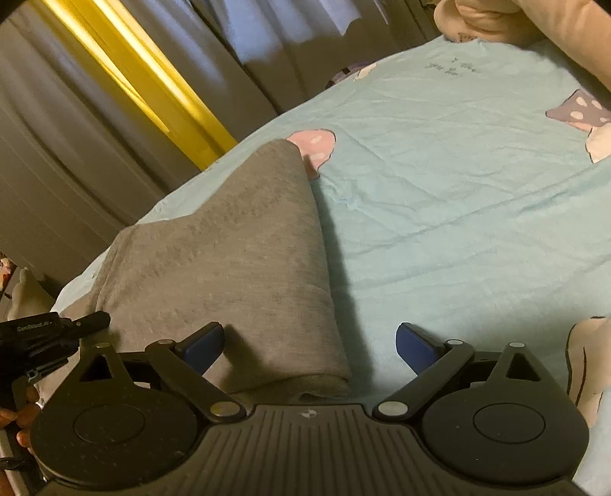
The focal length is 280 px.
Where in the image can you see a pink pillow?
(515,15)

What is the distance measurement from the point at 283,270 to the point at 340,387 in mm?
69

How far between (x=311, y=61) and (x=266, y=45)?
7.50 inches

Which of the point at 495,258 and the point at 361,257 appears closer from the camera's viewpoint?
the point at 495,258

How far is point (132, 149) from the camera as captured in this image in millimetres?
917

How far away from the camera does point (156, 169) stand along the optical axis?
1.004 metres

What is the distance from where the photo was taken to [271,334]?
0.131 m

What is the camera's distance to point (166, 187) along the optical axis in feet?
3.469

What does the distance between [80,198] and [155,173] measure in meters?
0.380

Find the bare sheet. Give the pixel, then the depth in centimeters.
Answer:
[458, 228], 17.2 centimeters

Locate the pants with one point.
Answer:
[228,260]

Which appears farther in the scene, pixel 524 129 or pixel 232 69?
pixel 232 69

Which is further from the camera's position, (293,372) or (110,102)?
(110,102)

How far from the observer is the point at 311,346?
12.2 cm

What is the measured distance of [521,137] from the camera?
0.588 feet

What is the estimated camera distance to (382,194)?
0.223 metres

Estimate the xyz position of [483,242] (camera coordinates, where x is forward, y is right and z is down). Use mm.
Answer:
(157, 111, -11)

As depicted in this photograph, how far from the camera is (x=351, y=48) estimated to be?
0.888m

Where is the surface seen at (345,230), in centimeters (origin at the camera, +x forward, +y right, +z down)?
(22.1, 2.8, -2.3)

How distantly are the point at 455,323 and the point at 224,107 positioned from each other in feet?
3.402
